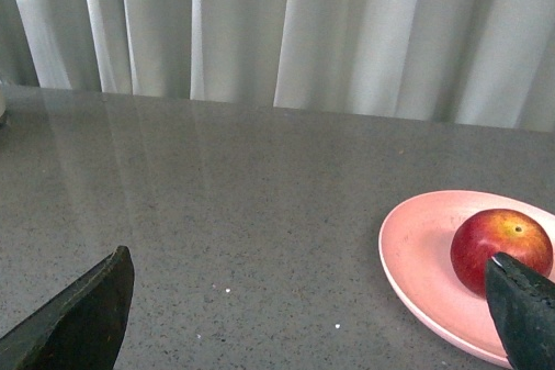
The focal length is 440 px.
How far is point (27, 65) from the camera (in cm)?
83.8
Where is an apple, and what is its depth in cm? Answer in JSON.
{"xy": [496, 238], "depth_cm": 37.0}
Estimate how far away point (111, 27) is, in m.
0.728
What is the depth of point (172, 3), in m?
0.708
